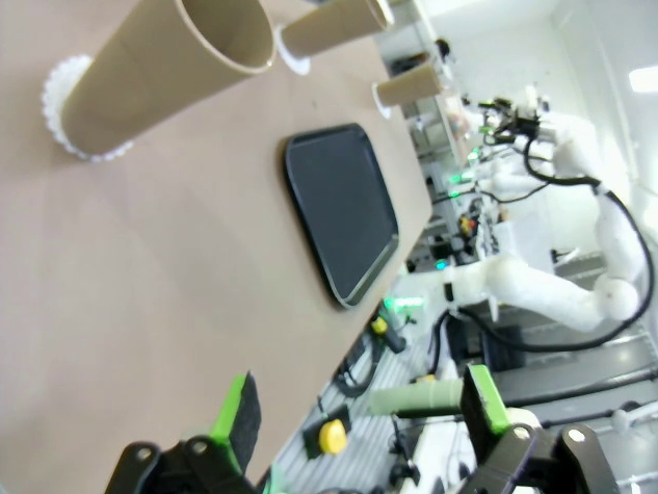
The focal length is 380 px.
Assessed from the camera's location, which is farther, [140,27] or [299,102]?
[299,102]

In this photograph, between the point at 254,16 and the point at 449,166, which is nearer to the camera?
the point at 254,16

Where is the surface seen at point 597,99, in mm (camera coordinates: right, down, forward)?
(3119, -1733, 3416)

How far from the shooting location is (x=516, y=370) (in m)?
3.588

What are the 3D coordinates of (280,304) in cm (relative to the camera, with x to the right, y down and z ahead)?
(-5.5, 6.4, 42.4)

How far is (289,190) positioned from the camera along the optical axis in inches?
19.26

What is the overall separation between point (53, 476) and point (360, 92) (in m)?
0.856

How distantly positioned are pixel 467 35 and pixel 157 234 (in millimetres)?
5073

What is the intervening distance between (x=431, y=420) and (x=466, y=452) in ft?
1.347

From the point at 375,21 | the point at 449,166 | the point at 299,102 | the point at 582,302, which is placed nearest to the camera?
the point at 375,21

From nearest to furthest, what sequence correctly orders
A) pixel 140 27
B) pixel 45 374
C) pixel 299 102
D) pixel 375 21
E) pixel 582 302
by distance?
pixel 140 27 → pixel 45 374 → pixel 375 21 → pixel 299 102 → pixel 582 302

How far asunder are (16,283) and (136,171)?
142mm

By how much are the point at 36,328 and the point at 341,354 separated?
1.301ft

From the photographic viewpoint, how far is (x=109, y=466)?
208 mm

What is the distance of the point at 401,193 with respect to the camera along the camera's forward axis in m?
0.902

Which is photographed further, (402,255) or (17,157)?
(402,255)

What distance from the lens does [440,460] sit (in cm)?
101.1

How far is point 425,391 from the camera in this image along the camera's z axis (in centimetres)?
79.0

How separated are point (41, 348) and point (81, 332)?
35mm

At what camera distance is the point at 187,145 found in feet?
1.143

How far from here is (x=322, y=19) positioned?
50.8cm

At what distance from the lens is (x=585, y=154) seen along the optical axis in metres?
0.761

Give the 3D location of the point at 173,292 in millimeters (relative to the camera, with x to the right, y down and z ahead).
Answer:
(-132, 38, 302)
